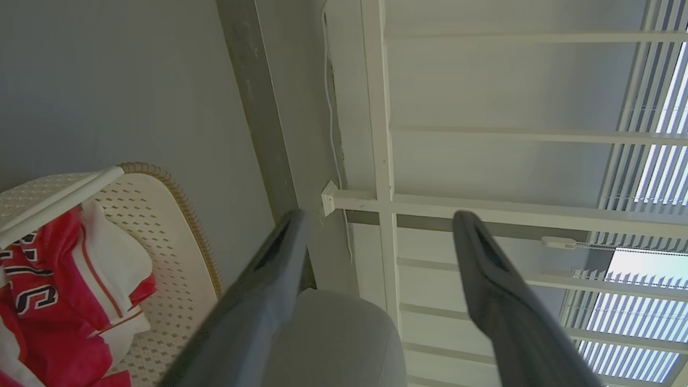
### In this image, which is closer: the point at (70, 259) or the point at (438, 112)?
point at (70, 259)

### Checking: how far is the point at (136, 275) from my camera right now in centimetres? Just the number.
42.2

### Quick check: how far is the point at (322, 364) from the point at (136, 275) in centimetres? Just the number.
35.5

